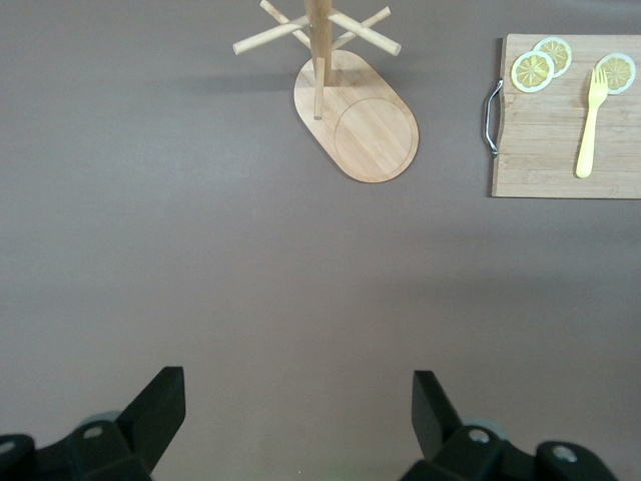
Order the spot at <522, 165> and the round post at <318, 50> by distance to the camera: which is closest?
round post at <318, 50>
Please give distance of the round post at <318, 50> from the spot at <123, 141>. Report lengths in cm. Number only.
36.1
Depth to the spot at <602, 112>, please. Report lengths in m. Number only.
0.580
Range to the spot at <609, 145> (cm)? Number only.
58.8
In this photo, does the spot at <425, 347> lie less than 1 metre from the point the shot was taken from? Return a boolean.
True
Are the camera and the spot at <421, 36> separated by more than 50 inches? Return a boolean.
False
